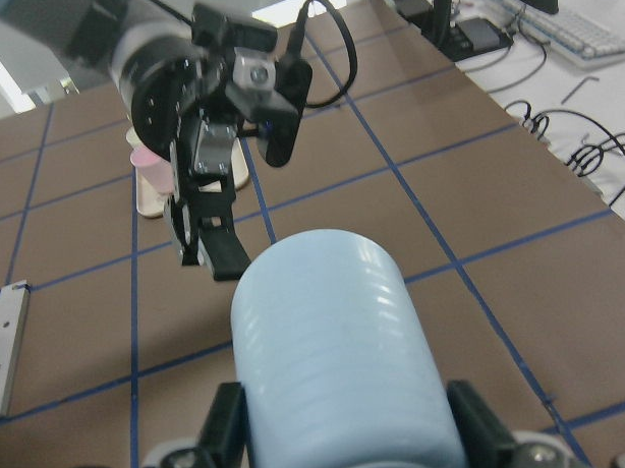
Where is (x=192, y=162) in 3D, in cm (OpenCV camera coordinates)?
(-9.3, -5.6, 36.8)

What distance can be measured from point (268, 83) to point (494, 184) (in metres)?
0.550

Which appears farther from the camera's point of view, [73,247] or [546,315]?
[73,247]

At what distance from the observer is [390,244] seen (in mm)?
719

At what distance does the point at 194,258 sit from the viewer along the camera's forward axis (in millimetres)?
391

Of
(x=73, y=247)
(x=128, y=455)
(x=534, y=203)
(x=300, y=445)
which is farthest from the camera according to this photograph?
(x=73, y=247)

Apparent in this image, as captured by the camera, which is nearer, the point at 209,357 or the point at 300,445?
the point at 300,445

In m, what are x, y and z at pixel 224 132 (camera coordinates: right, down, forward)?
(-0.066, -0.076, 0.357)

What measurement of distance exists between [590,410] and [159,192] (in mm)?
763

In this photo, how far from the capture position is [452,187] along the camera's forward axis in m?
0.770

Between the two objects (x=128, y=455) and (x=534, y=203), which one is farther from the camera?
(x=534, y=203)

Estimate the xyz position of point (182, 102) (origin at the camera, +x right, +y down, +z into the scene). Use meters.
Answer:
(-0.096, -0.097, 0.348)

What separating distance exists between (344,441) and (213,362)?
0.563 m

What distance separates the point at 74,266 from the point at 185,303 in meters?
0.255

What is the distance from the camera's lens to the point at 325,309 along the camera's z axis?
14.6 cm

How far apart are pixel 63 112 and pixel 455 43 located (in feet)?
3.365

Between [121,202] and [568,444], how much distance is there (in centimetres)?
82.3

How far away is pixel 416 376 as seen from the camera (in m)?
0.134

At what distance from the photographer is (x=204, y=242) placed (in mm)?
376

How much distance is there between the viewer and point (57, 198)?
3.225 feet

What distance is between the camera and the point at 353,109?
0.976 m

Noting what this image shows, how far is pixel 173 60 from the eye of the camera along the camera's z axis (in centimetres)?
33.8

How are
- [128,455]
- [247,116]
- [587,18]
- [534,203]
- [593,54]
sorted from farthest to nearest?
[587,18], [593,54], [534,203], [128,455], [247,116]
